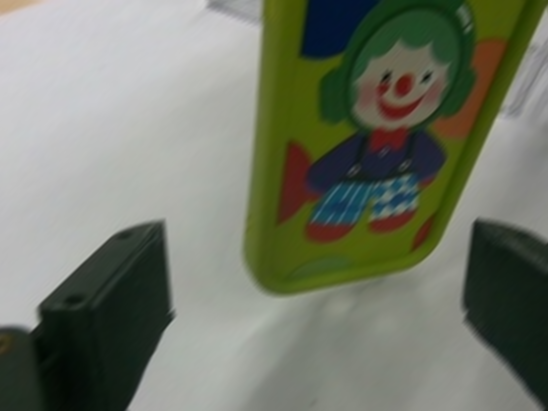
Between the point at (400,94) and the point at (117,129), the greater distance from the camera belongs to the point at (117,129).
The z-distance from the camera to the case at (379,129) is 0.12 m.
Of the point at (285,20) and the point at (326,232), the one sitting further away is the point at (326,232).
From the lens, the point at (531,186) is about 0.22 m away.
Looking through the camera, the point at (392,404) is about 0.15 m away.
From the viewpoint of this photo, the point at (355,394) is 0.15 m away.
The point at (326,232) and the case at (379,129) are 0.04 m apart.
